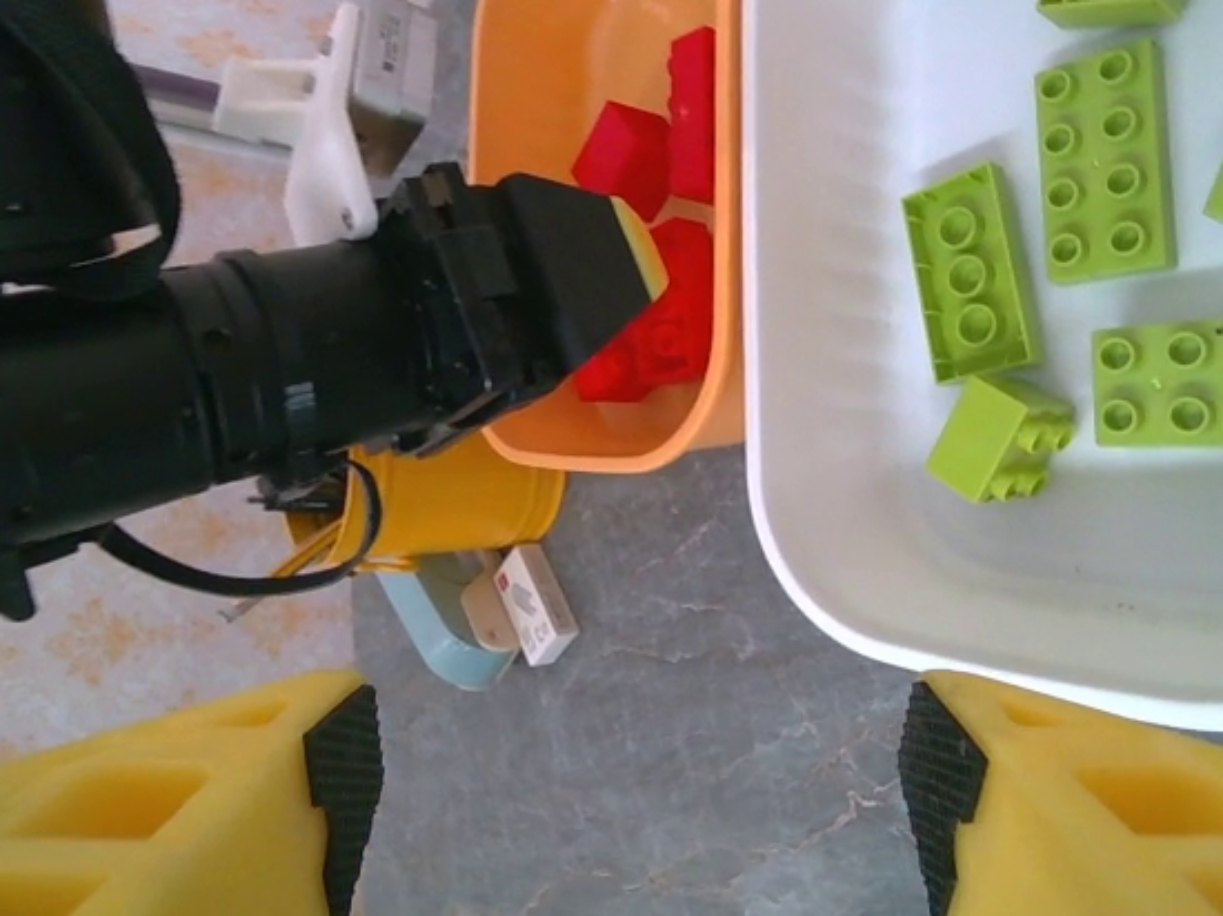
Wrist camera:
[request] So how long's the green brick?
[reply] Roughly 0.063 meters
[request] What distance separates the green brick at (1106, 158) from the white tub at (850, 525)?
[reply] Roughly 0.129 meters
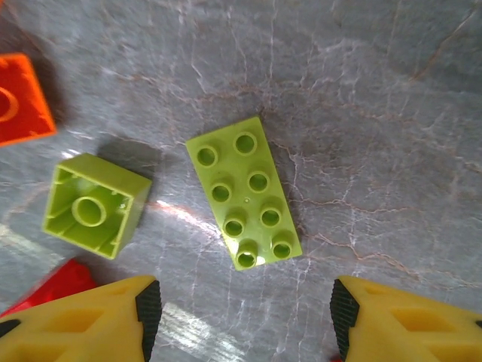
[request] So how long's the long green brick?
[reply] Roughly 0.063 meters
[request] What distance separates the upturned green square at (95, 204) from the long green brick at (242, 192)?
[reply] Roughly 0.062 meters
